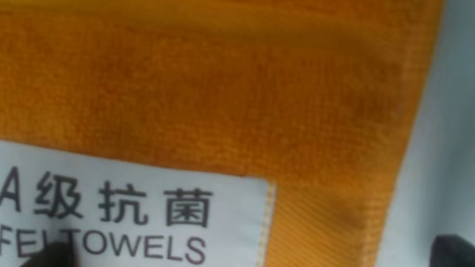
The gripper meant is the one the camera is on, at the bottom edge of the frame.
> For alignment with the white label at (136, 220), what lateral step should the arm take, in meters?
Left 0.023 meters.
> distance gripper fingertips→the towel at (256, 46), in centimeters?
About 4.9 centimeters.
